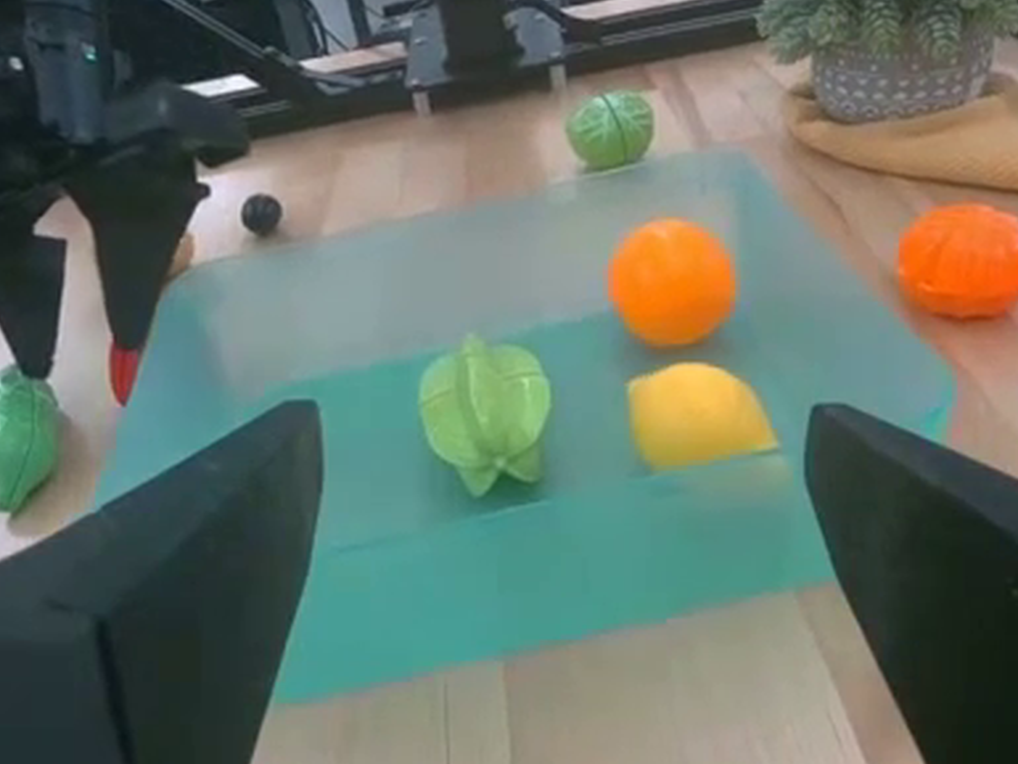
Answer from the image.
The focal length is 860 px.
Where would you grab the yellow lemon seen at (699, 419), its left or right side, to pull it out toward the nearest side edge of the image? Right.
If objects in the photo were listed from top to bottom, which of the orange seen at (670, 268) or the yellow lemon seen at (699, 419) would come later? The yellow lemon.
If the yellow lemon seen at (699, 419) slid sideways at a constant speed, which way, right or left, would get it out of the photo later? Left.
